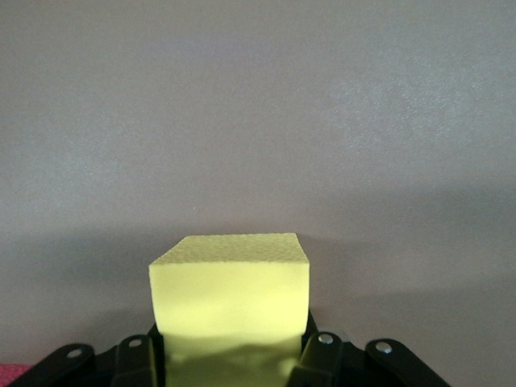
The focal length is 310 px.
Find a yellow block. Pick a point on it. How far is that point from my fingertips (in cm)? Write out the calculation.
Where the fingertips would meet: at (239, 308), depth ≈ 16.4 cm
Yellow block: at (230, 293), depth ≈ 11.0 cm
Ahead = object depth − fingertip depth = 11.0 − 16.4 = -5.4 cm
Right of the fingertips ≈ 0.0 cm
Down from the fingertips ≈ -2.5 cm
Straight-line distance = √(ahead² + right² + down²) = √((-5.4)² + 0.0² + (-2.5)²) = 6.0 cm
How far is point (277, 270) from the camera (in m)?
0.109
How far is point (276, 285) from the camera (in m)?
0.110
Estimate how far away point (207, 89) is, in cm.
17.2
